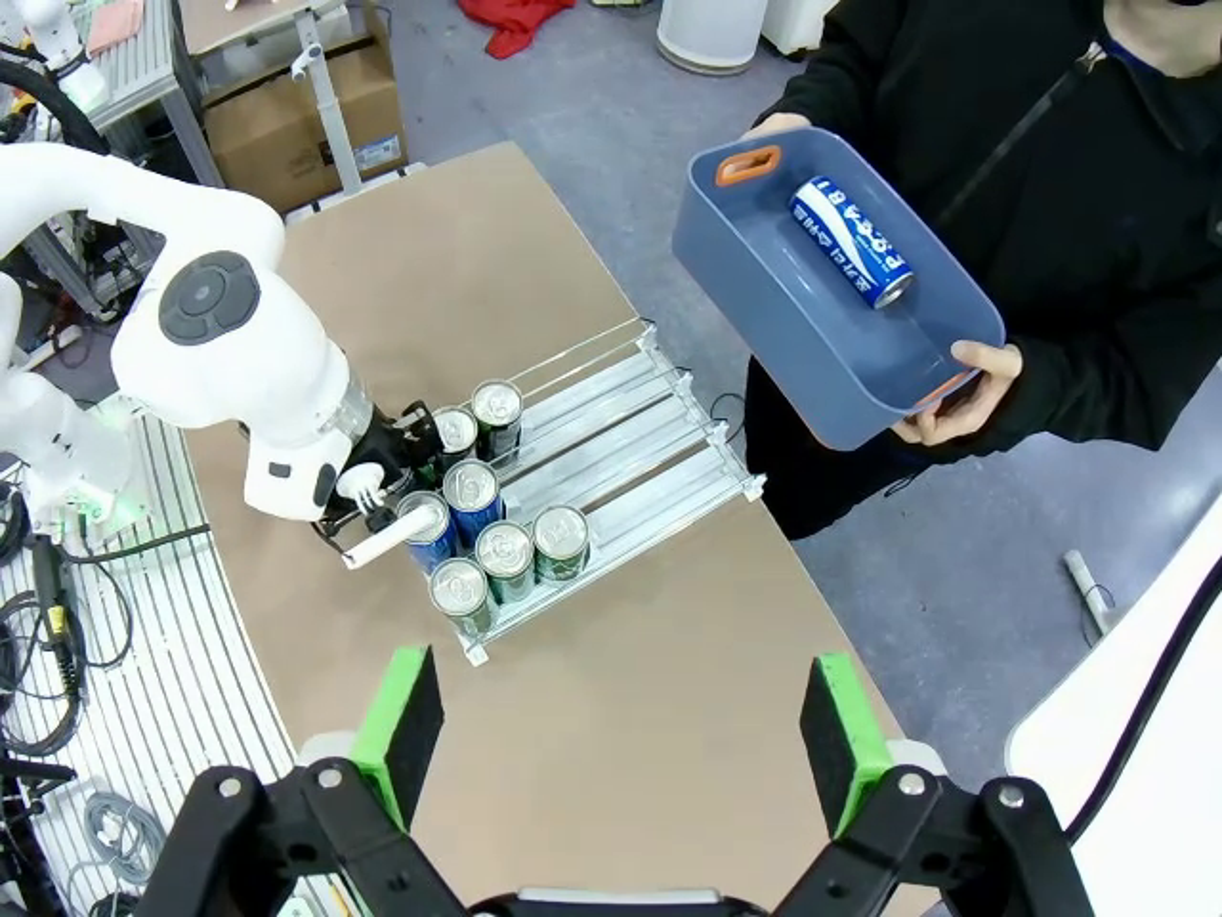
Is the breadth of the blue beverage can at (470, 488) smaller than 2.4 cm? No.
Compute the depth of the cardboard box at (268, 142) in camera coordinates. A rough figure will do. 165 cm.
